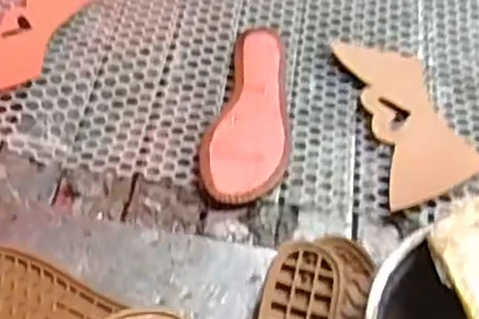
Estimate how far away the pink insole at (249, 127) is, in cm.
64.6
